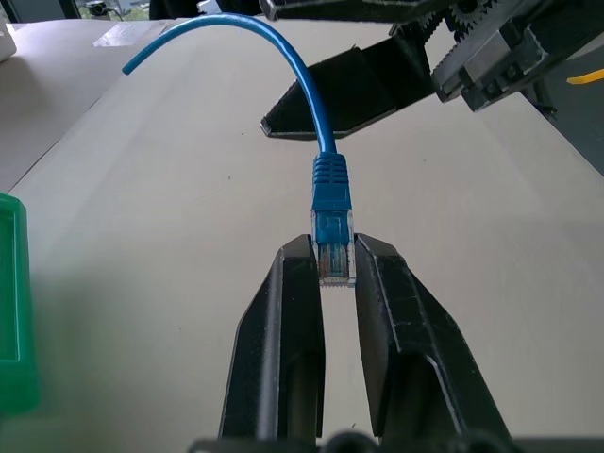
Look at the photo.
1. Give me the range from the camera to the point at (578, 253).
It's roughly 18.8 cm from the lens.
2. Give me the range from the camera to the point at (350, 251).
It's roughly 9.5 cm from the lens.
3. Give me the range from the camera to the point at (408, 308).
It's roughly 6.6 cm from the lens.
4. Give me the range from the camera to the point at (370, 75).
It's roughly 14.3 cm from the lens.
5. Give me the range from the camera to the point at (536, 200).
It's roughly 21.9 cm from the lens.
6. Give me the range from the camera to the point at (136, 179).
It's roughly 25.1 cm from the lens.
